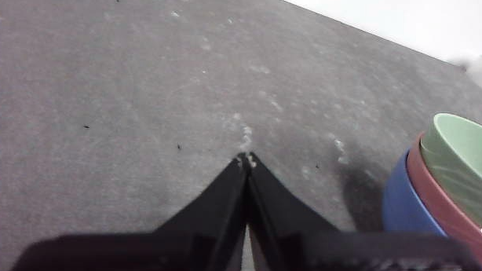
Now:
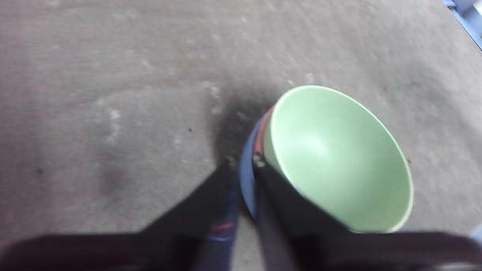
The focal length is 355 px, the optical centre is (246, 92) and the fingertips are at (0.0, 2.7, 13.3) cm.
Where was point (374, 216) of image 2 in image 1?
out of view
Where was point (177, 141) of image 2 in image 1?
[304, 171]
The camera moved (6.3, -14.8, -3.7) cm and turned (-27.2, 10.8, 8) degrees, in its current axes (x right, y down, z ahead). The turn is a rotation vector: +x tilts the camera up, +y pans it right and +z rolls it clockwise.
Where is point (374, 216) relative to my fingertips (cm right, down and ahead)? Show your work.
In image 1: out of view, so can't triangulate
Estimated depth ≈ 34.0 cm
Right of the camera ≈ 12.1 cm
Down from the camera ≈ 11.8 cm
Offset = (right, down, depth) - fingertips = (12.1, 11.8, 34.0) - (0.0, 2.7, 13.3) = (12.1, 9.1, 20.7) cm
Would closing now pinch that exact spot? no
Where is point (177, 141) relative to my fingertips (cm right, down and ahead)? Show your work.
In image 1: (304, 171)
Lens distortion: small
Corrected for the turn = (304, 171) rotated by (27.2, -10.8, -8) degrees = (234, -5)
Parallax in y = -5 - 141 = -146 px
Pixels from centre = -5 - 92 = -97 px
Depth = (focal length * move down - pixels from centre * move ahead) / parallax = (355 * (-14.8) - (-97) * (-3.7)) / (-146) = (-5254 - 358.9) / (-146) = -5612.9 / (-146) = 38.4 cm
Right of the camera = (x - centre x) * depth / focal length = (177 - 246) * 38.4 / 355 = -7.5 cm
Down from the camera = (y - centre y) * depth / focal length = (141 - 92) * 38.4 / 355 = 5.3 cm
Offset = (right, down, depth) - fingertips = (-7.5, 5.3, 38.4) - (0.0, 2.7, 13.3) = (-7.5, 2.6, 25.1) cm
Would closing now pinch that exact spot? no
